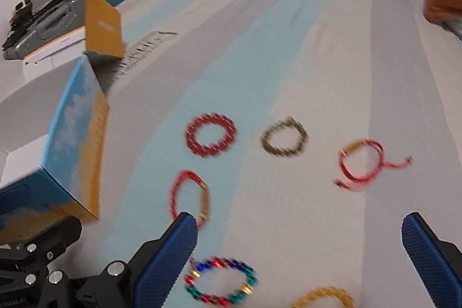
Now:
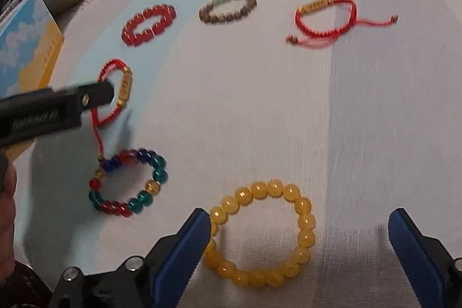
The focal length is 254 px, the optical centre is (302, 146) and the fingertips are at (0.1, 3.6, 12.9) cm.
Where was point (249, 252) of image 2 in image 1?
out of view
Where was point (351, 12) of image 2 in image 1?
[379, 156]
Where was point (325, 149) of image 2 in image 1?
[361, 267]
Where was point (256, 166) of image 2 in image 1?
[318, 276]
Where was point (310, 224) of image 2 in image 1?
out of view
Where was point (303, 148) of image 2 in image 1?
[348, 266]
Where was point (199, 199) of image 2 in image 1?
[282, 297]
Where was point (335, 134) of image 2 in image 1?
[367, 257]
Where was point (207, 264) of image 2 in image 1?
out of view
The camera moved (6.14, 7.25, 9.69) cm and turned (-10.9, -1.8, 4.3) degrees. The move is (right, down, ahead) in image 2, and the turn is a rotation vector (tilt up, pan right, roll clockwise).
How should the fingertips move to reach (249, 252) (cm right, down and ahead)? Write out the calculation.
Same point in image 1: out of view, so can't triangulate
Depth by eye ≈ 13.2 cm
Right of the camera ≈ -3.0 cm
Down from the camera ≈ 6.0 cm
From the fingertips = (right, down, depth) - fingertips = (-3.0, 6.0, 13.2) - (0.1, 3.6, 12.9) = (-3.1, 2.4, 0.3) cm
Would the fingertips close on that exact spot? no
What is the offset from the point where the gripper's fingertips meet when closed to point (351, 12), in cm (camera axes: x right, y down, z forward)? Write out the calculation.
Same point in image 1: (379, 156)
Lens distortion: too large to triangulate
Depth by eye ≈ 21.4 cm
Right of the camera ≈ 4.7 cm
Down from the camera ≈ -12.8 cm
From the fingertips = (right, down, depth) - fingertips = (4.7, -12.8, 21.4) - (0.1, 3.6, 12.9) = (4.6, -16.4, 8.5) cm
Would the fingertips close on that exact spot? no
